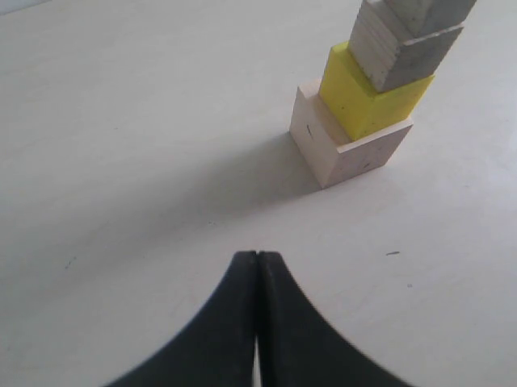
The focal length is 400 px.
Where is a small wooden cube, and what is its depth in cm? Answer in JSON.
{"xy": [336, 159], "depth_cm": 35.8}
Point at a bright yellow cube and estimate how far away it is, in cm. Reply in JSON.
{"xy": [363, 110], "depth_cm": 31.3}
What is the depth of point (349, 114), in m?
0.34
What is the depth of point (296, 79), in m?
0.48
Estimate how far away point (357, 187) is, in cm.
41.9
